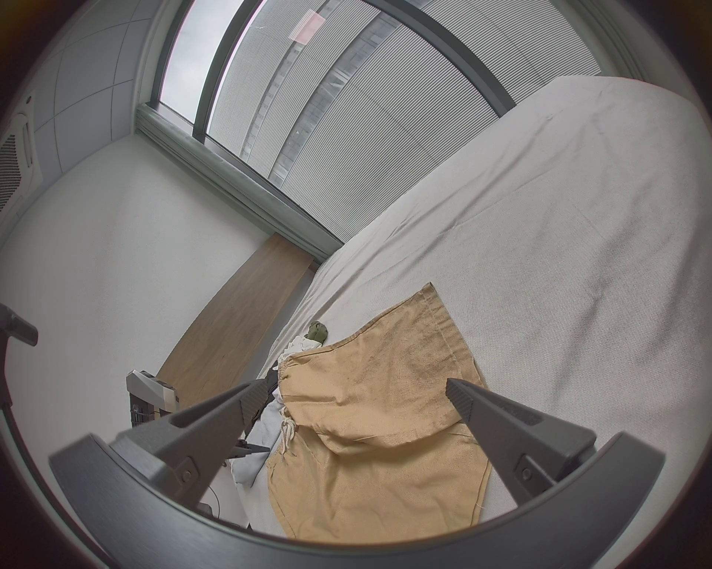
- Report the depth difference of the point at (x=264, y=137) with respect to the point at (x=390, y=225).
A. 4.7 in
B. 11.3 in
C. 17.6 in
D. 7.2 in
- B
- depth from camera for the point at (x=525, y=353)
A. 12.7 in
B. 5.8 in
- B
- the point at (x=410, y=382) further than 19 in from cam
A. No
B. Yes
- A
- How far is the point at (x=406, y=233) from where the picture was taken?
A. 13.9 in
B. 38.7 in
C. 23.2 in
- C
